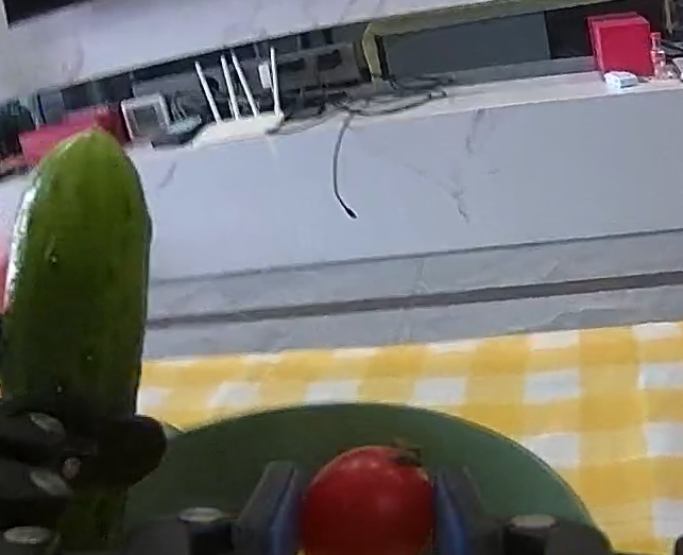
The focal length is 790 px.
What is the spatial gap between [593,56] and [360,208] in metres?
0.67

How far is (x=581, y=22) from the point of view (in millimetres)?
1740

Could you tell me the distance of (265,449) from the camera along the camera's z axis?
294 mm

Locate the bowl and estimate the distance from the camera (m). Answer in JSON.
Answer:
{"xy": [519, 468], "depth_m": 0.240}

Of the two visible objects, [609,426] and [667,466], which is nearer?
[667,466]

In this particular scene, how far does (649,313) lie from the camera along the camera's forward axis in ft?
4.28

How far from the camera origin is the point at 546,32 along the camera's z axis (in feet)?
5.81

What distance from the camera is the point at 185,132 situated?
6.165 feet

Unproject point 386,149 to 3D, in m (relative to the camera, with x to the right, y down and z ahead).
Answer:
(0.092, -0.268, 1.650)

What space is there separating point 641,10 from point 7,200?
5.374 feet

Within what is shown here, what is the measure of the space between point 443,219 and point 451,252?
0.08 metres

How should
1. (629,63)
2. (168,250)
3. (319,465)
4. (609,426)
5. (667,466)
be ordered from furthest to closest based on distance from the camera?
(168,250) > (629,63) > (609,426) > (667,466) > (319,465)

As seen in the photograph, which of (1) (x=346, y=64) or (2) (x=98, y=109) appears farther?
(2) (x=98, y=109)

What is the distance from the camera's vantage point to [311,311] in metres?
1.60

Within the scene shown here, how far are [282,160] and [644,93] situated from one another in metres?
0.77

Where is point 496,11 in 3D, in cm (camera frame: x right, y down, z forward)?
(35.9, -62.7, 177.4)

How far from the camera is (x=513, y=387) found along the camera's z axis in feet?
1.40

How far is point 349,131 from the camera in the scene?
1.65 metres
